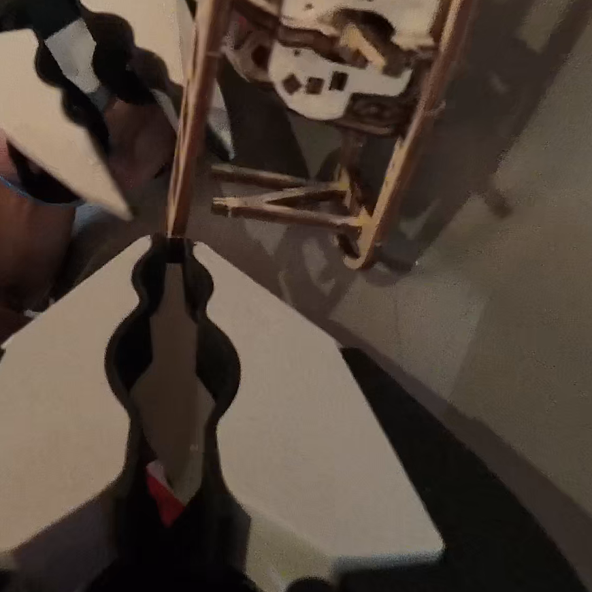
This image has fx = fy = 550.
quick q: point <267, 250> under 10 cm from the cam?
No
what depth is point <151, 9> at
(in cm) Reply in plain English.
Point <151, 9> is at a depth of 17.8 cm.
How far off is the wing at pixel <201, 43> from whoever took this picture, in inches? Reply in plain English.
From where the picture was taken, the wing at pixel <201, 43> is about 4.3 in away.
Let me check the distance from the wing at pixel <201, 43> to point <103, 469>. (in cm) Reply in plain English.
The real-world distance between the wing at pixel <201, 43> and point <103, 469> is approximately 8.5 cm.
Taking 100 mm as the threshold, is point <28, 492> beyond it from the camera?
No
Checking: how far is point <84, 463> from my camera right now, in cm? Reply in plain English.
Point <84, 463> is at a depth of 7.0 cm.
